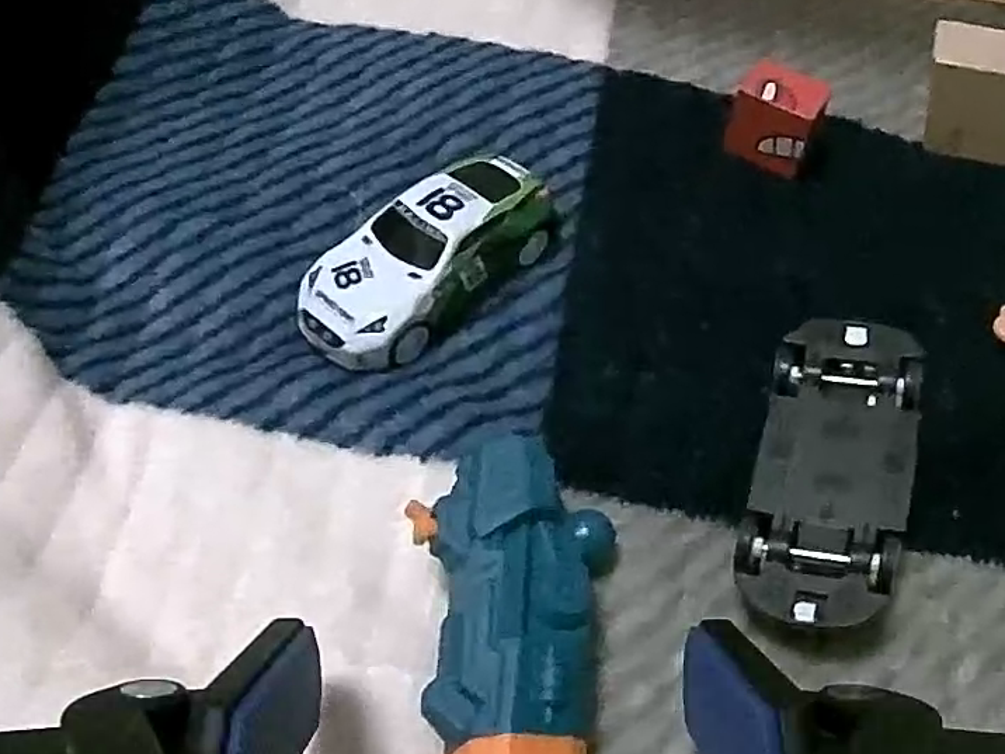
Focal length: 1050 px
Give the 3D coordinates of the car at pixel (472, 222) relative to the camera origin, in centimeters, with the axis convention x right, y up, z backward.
(-0.5, 3.8, -21.8)
